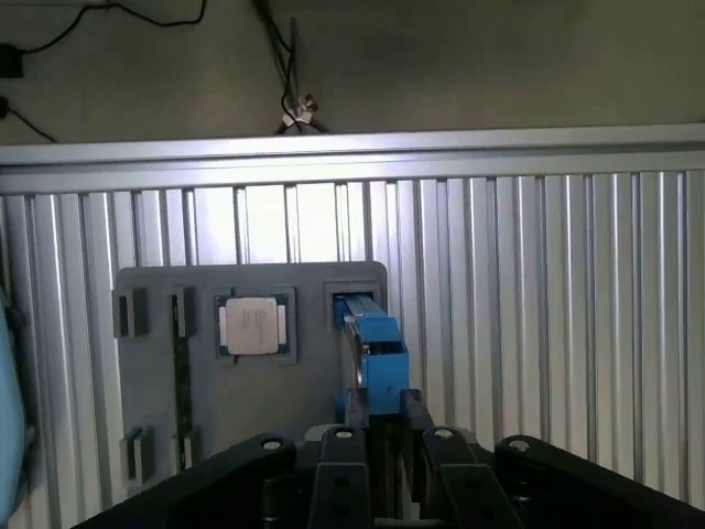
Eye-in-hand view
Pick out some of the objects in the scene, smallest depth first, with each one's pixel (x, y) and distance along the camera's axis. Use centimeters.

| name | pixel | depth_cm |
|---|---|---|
| light blue object | [383, 354] | 18.3 |
| gray plastic board | [231, 402] | 33.4 |

